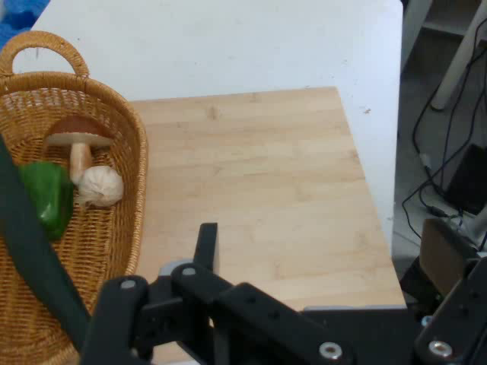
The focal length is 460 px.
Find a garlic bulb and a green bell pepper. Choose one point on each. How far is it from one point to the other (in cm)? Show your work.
Garlic bulb: pixel (100, 186), depth ≈ 52.3 cm
Green bell pepper: pixel (46, 180), depth ≈ 49.9 cm
Offset across the image ≈ 5.0 cm
Depth offset = 52.3 − 49.9 = 2.4 cm
Distance = √(offset across the image² + depth offset²) = √(5.0² + 2.4²) = 5.5 cm
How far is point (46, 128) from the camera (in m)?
0.613
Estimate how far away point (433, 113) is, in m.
1.518
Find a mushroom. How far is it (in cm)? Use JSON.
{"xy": [78, 132], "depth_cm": 53.5}
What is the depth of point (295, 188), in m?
0.589
